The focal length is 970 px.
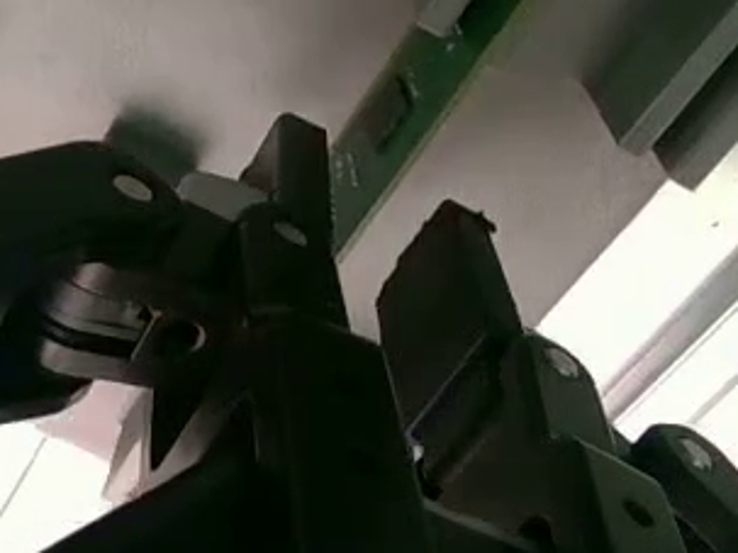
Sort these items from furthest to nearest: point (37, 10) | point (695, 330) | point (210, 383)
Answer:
point (695, 330) > point (37, 10) > point (210, 383)

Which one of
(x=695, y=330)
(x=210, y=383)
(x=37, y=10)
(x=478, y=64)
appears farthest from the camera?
(x=695, y=330)

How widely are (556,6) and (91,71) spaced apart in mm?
79

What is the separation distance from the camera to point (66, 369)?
0.339ft

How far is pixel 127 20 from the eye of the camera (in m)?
0.158

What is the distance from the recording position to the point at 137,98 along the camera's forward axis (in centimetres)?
16.5

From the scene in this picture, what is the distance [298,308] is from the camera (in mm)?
106

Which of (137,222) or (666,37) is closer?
(137,222)

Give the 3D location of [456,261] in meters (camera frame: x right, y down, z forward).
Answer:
(0.013, -0.002, 0.146)

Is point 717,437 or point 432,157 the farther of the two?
point 717,437

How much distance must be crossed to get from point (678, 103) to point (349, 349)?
74mm

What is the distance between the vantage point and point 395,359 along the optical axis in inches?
5.80

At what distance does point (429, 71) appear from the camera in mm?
147

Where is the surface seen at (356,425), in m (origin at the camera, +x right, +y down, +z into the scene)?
(-0.001, 0.014, 0.089)

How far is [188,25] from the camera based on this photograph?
159 mm

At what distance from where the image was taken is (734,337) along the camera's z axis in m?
0.203

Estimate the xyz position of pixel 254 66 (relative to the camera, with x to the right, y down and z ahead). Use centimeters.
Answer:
(-2.0, -3.6, 16.3)

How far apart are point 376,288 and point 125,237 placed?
8.6cm

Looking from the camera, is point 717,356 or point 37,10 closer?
point 37,10

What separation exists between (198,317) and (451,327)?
42 millimetres

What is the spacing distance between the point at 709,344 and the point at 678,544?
116mm

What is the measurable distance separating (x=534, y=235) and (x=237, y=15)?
6.7 centimetres

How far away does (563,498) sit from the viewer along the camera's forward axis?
98mm
